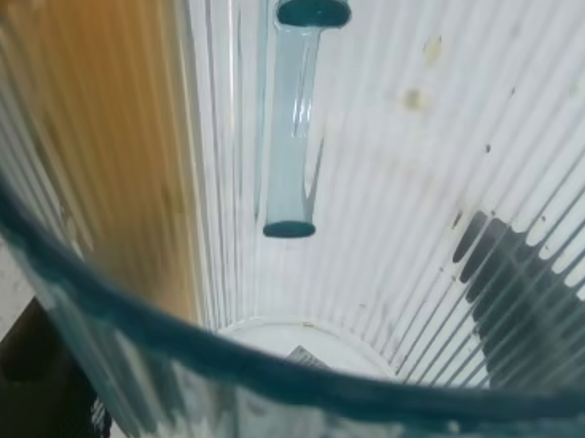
What's the depth of point (62,378) in this frame (meters)? Round it.
=> 0.07
how far is point (62,378) from point (15,360) in real life
[meters] Round it.
=> 0.01
I want to know how far point (67,370) is from the camera. [meters] Round it.
=> 0.08
